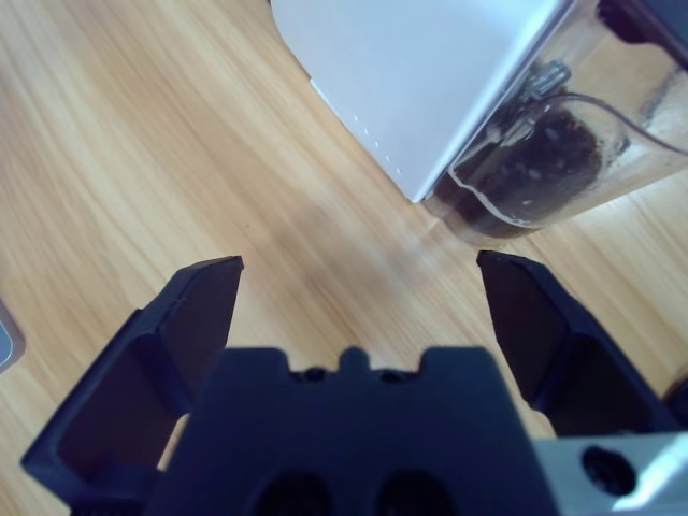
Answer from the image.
**Compute the depth of the spot at <12, 119> in camera coordinates. Answer in a sentence.**
It's about 0.225 m away.

**how far away is the spot at <385, 352> from the camera in this shot
Answer in a sentence.**
It's about 0.220 m away.

**Looking at this photo, what's the depth of the spot at <647, 74>? Tell me briefly.**
Close to 0.080 m.

